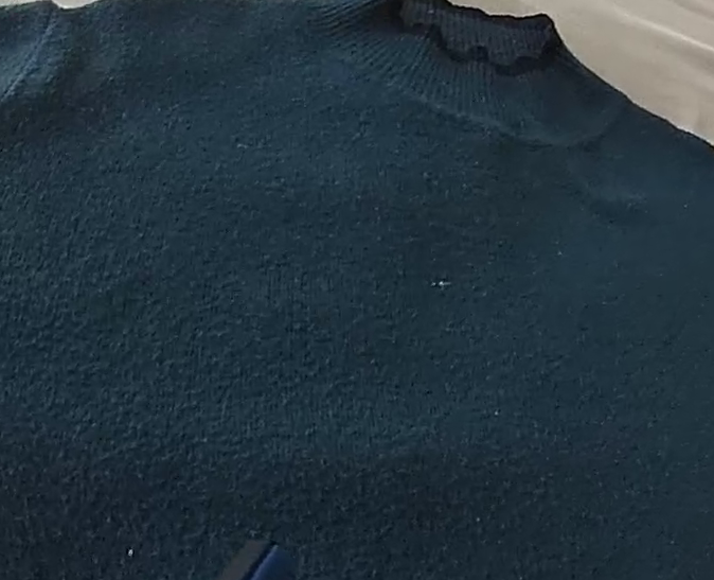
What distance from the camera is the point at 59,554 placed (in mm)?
135

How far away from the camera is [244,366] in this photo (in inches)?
6.87

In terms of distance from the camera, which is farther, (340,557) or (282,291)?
(282,291)

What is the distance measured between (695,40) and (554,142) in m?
0.261

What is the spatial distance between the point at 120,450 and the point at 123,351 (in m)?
0.027

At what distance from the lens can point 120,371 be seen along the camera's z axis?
16.4 centimetres

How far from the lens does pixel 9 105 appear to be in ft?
0.648

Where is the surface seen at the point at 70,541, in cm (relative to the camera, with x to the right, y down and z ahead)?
(-7.2, 5.6, 13.7)

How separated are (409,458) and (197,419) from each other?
0.058 metres

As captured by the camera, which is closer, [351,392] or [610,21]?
[351,392]

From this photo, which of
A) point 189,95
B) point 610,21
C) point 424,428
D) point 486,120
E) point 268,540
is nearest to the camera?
point 268,540

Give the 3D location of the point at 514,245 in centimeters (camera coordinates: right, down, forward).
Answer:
(5.6, -1.6, 22.9)

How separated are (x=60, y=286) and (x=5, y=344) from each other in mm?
23

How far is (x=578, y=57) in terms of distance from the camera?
0.343 m

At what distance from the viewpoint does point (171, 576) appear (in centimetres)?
14.0

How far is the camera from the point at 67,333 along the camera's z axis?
165 millimetres

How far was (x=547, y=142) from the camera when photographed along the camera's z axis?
0.884ft

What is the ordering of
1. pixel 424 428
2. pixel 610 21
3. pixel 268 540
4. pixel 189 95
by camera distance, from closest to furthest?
pixel 268 540, pixel 424 428, pixel 189 95, pixel 610 21

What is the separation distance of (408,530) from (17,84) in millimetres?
198

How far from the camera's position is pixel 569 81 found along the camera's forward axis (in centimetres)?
30.4

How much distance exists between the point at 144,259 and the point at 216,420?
0.174 ft

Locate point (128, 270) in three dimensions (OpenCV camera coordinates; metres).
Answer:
(-0.066, -0.007, 0.180)

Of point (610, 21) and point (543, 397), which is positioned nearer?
point (543, 397)
